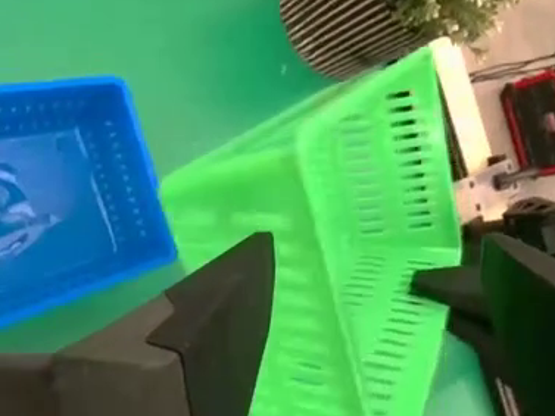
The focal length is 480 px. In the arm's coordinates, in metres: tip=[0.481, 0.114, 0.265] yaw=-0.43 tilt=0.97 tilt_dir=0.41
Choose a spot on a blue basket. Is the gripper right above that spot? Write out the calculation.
Blue basket: at (11, 219)
Going straight down, the gripper lands at: (307, 266)
Error right in the picture ≈ -0.031 m
Error up in the picture ≈ 0.043 m
Picture right, in the arm's axes = (cos(yaw), sin(yaw)) = (cos(-0.43), sin(-0.43)) = (0.909, -0.417)
Picture up, in the arm's axes = (-sin(yaw), cos(yaw)) = (0.417, 0.909)
Move = error right × picture right + error up × picture up = -0.031 × (0.909, -0.417) + 0.043 × (0.417, 0.909) = (-0.010, 0.052) m
New position = tip + move = (0.481, 0.114) + (-0.010, 0.052) = (0.471, 0.166) m
Length of the move = √((-0.010)² + 0.052²) = 0.053 m
Lined up (within 0.02 m)? 0.053 ≥ 0.02, so no
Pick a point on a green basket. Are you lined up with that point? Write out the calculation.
Green basket: at (348, 206)
Going straight down, the gripper lands at: (307, 266)
Error right in the picture ≈ 0.125 m
Error up in the picture ≈ 0.058 m
Picture right, in the arm's axes = (cos(yaw), sin(yaw)) = (cos(-0.43), sin(-0.43)) = (0.909, -0.417)
Picture up, in the arm's axes = (-sin(yaw), cos(yaw)) = (0.417, 0.909)
Move = error right × picture right + error up × picture up = 0.125 × (0.909, -0.417) + 0.058 × (0.417, 0.909) = (0.138, 0.001) m
New position = tip + move = (0.481, 0.114) + (0.138, 0.001) = (0.619, 0.115) m
Length of the move = √(0.138² + 0.001²) = 0.138 m
Lined up (within 0.02 m)? 0.138 ≥ 0.02, so no
